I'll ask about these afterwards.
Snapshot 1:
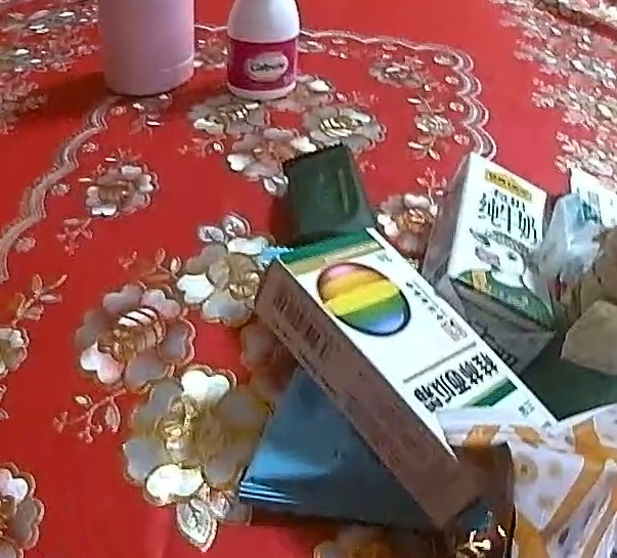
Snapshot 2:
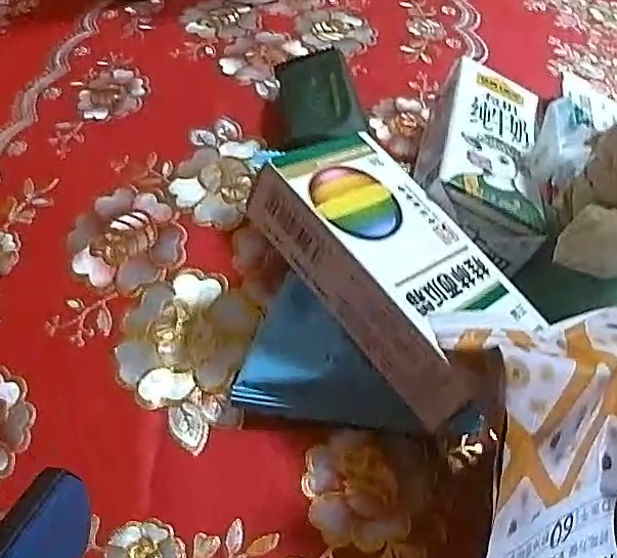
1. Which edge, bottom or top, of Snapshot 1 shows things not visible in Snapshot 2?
top
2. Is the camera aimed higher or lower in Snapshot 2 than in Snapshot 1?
lower
